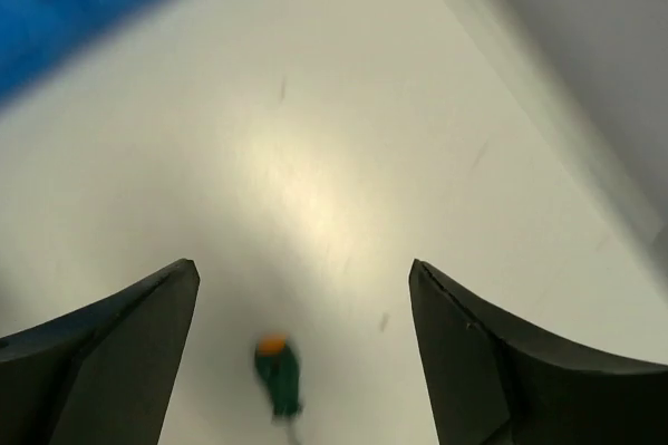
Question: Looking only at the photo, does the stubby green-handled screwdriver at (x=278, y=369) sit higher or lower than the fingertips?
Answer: lower

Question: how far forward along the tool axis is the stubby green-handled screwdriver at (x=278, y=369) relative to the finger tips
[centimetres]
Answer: 3.5 cm

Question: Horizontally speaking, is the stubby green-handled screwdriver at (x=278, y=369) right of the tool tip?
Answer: no

